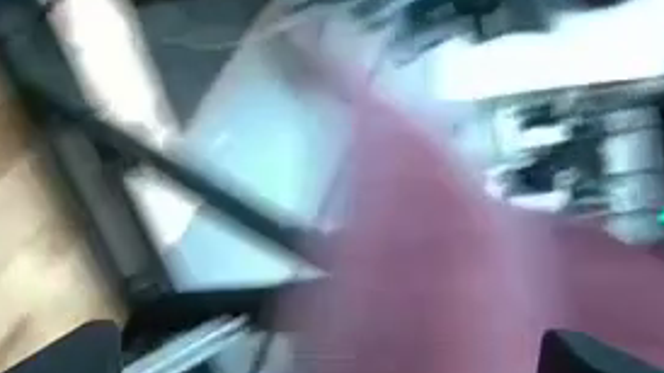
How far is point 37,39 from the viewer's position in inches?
22.65

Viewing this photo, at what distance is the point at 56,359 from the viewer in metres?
0.088

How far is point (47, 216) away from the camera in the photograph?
1.976 ft

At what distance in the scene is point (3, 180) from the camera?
56.1 centimetres

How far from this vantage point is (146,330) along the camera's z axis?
0.701 metres

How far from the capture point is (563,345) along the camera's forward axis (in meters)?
0.101

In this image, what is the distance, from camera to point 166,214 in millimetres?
744

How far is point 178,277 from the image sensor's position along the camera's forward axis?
0.714m
